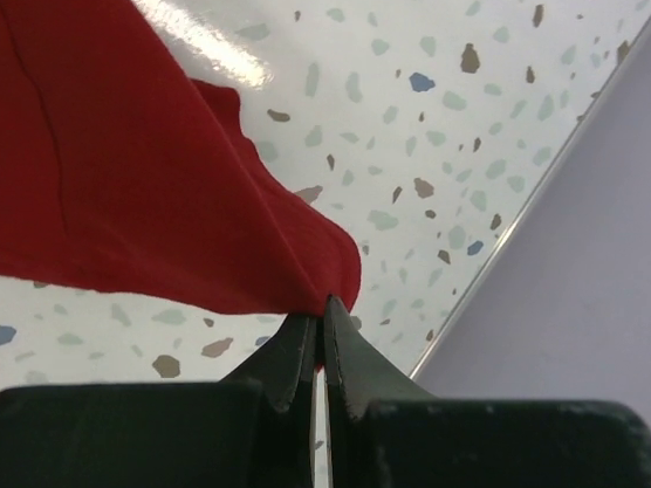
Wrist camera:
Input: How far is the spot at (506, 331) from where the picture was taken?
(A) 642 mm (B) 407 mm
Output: B
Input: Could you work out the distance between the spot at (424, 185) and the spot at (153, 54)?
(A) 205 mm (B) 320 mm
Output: A
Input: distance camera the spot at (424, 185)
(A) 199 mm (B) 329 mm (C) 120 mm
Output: B
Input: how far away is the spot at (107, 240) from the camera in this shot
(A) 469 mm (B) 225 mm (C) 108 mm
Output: B
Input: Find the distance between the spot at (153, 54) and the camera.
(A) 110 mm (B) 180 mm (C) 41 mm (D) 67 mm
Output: B
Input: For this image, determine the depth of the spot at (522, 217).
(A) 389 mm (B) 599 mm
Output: A
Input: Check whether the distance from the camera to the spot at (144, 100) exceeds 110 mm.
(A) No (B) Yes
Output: B
